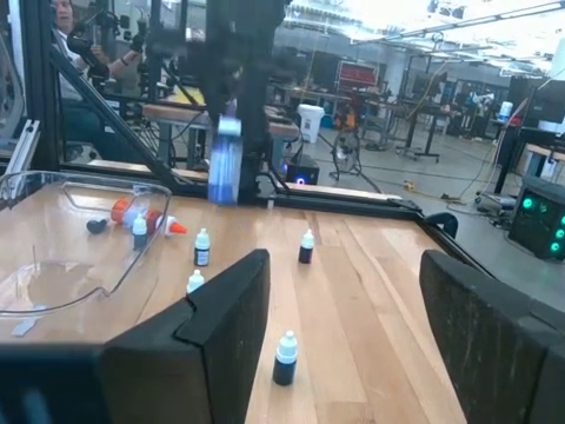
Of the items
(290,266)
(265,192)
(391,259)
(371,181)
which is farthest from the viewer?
(371,181)

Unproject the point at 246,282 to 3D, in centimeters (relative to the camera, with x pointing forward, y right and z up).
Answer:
(8.4, -0.8, -1.5)

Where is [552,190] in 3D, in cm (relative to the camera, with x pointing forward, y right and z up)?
(324.1, 242.9, 19.7)

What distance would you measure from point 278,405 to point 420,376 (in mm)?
146

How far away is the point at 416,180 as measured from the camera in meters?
4.52

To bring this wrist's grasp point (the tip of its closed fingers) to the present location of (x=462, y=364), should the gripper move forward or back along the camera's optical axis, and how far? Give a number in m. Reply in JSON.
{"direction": "back", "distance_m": 0.026}

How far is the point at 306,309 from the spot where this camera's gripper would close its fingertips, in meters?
0.35

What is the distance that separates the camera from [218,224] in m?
0.65

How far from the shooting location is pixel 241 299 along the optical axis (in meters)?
0.08

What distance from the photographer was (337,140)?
181.53 inches

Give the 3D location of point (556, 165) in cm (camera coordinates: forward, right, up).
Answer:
(350.1, 266.1, 45.4)

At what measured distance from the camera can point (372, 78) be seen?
4.69 meters

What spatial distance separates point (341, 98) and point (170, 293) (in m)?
4.61

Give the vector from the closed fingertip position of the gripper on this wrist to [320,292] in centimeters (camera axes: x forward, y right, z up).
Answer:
(37.5, 3.0, -8.4)

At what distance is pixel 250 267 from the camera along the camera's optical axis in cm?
9.3

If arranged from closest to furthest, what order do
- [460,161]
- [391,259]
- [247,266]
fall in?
[247,266] < [391,259] < [460,161]

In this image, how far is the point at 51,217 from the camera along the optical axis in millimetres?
585

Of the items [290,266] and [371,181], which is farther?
[371,181]

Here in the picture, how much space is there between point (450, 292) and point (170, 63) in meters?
0.42

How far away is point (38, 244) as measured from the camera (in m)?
0.51

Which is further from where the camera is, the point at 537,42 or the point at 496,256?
the point at 537,42

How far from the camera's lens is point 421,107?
187.90 inches

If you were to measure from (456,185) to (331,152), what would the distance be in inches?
62.99

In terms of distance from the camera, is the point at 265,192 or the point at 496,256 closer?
the point at 265,192

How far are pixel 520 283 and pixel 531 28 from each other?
329.4 cm

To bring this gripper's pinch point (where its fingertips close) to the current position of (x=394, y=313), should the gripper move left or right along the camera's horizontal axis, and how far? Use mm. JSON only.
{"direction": "right", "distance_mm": 118}

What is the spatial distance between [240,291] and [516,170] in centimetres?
494.7
